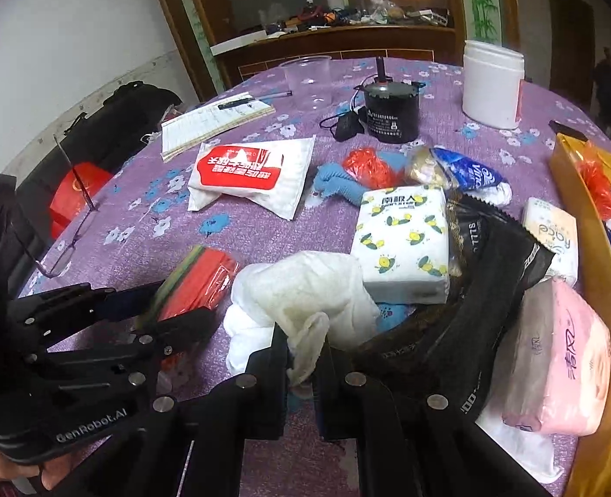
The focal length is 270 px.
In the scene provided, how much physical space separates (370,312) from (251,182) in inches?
5.44

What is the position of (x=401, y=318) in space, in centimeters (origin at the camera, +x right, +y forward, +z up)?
(5.0, 13.0, -3.6)

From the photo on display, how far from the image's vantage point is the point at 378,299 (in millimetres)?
133

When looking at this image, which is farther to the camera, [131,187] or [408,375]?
[131,187]

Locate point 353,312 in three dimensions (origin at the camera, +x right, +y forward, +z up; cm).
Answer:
(2.2, 11.8, -2.9)

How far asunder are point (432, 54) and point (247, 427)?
4.109 feet

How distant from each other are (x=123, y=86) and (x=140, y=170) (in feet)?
4.109

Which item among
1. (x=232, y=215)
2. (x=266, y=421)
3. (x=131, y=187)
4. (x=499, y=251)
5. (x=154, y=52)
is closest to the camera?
(x=266, y=421)

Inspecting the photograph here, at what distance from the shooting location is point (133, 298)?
0.143m

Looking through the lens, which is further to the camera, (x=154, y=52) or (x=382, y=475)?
(x=154, y=52)

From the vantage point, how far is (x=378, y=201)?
15.8 centimetres

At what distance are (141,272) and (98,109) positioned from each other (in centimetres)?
148.2

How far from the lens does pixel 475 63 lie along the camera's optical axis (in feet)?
0.691

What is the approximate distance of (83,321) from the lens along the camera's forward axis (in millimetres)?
118

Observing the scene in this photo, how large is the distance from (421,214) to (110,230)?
32.0 centimetres

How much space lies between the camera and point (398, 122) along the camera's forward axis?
0.232 m

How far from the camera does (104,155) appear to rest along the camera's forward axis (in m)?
0.895

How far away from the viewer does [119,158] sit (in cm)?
93.2

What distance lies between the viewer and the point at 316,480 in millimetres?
85

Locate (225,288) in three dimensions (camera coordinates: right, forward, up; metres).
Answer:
(-0.048, 0.155, -0.024)

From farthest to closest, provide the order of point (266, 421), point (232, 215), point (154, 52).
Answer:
point (154, 52)
point (232, 215)
point (266, 421)

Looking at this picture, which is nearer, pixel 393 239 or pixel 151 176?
pixel 393 239

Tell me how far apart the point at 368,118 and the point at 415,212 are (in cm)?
15.9
